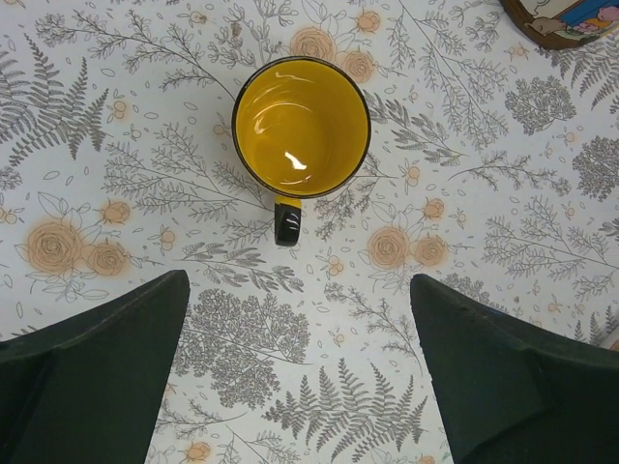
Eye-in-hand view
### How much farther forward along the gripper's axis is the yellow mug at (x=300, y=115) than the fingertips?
19.1 cm

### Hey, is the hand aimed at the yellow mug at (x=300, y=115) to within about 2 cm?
no

